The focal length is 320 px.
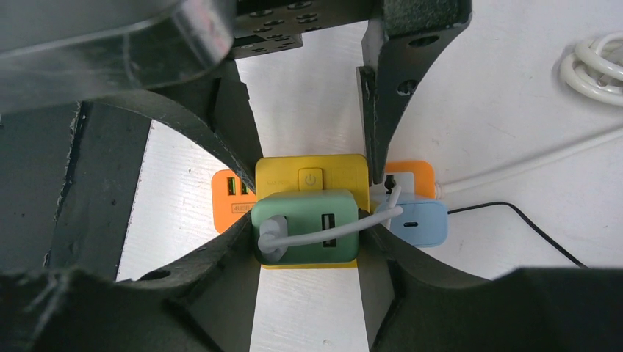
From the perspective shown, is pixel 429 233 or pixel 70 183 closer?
pixel 429 233

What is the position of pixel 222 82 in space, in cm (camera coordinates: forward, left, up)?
(14.8, 4.2, 4.5)

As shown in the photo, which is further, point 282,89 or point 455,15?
point 282,89

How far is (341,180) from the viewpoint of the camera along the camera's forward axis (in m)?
0.164

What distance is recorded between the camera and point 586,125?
0.775ft

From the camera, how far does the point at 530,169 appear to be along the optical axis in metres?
0.239

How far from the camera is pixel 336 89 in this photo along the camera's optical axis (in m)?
0.246

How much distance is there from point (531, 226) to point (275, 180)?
0.666ft

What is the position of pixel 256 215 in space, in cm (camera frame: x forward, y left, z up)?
(12.4, 2.2, -1.5)

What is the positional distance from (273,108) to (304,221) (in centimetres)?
14.8

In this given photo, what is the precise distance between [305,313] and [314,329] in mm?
15

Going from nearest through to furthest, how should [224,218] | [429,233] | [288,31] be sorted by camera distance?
[288,31]
[429,233]
[224,218]

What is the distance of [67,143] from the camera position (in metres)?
0.261

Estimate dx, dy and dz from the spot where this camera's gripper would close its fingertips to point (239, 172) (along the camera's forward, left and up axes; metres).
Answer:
(0.017, 0.037, 0.021)

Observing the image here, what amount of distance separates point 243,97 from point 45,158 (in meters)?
0.208

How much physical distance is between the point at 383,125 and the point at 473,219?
15.7cm

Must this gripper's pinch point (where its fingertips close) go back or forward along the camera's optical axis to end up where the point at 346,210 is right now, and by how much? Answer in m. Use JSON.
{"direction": "back", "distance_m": 0.027}

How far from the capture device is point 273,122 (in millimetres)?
250

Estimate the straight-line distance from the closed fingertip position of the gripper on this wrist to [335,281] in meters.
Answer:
0.124

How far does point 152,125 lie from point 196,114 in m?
0.160

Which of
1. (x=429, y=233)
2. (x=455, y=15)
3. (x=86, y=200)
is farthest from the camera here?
(x=86, y=200)

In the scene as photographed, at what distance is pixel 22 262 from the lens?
268 millimetres

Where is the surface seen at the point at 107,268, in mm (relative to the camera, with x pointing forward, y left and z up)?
(264, 171, -75)

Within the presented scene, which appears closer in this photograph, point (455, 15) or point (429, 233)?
point (455, 15)

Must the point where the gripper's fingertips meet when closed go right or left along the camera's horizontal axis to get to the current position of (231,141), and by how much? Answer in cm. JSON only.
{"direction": "left", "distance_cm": 3.7}

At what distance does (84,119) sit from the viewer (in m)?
0.260

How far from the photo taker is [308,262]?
0.120 metres
